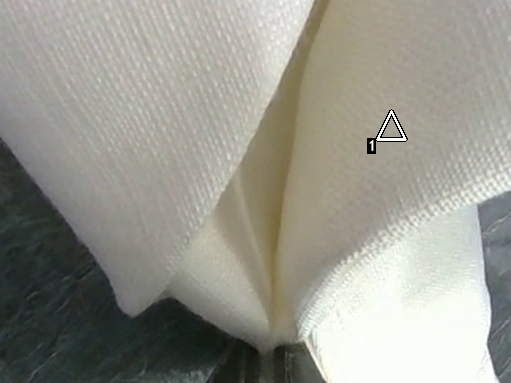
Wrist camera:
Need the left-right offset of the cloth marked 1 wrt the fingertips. right: 2.1 cm
